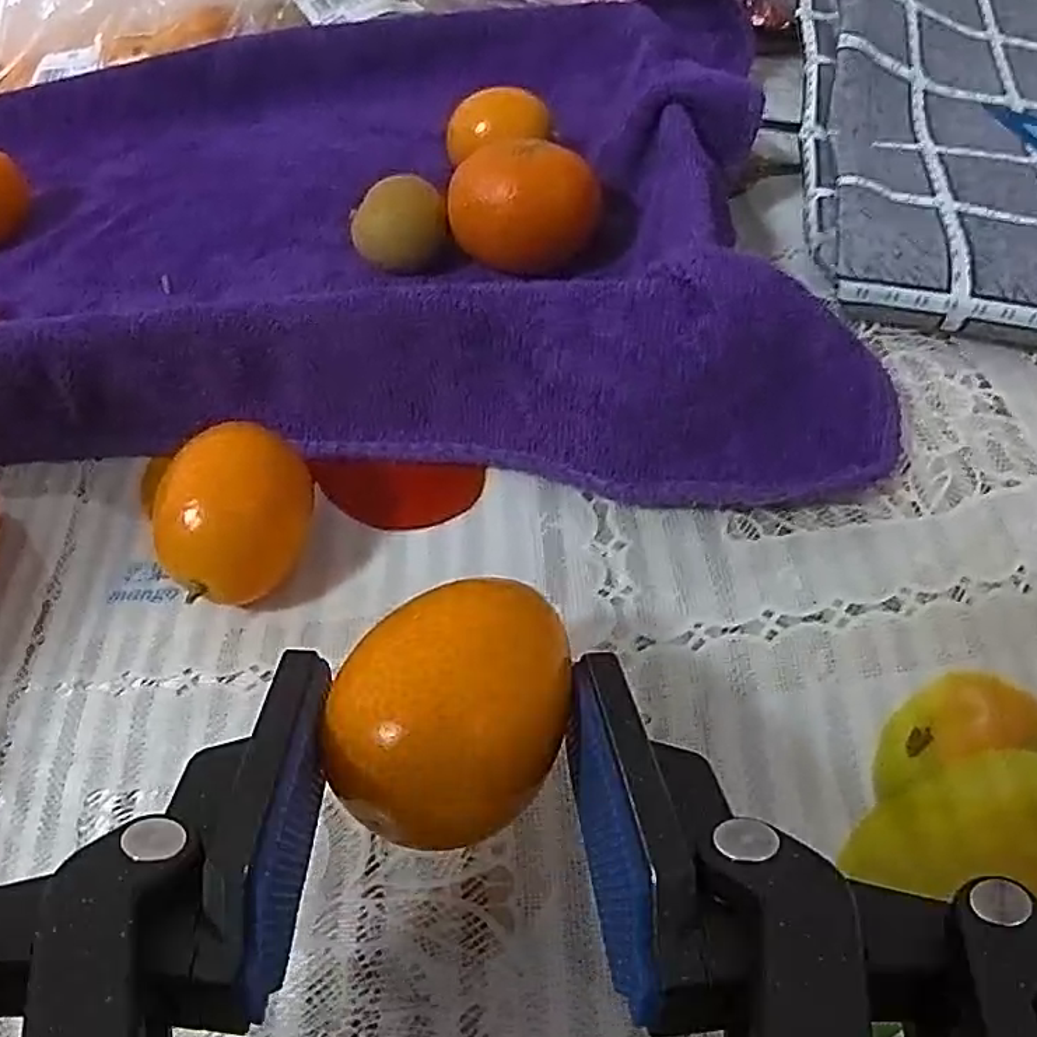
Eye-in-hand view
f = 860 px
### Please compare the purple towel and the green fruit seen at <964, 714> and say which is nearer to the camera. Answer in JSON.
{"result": "green fruit"}

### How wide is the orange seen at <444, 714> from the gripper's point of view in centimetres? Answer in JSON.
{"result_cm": 2.9}

